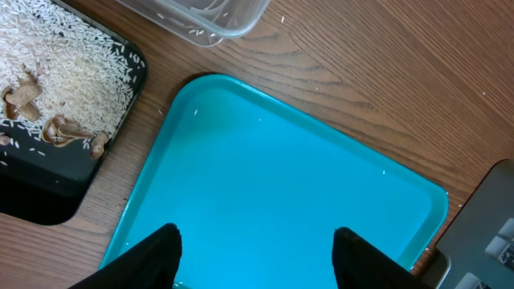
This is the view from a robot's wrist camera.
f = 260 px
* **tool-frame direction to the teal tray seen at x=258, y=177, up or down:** Down.
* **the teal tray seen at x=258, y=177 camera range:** 30.9cm.
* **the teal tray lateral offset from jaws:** Right: 0.1cm.
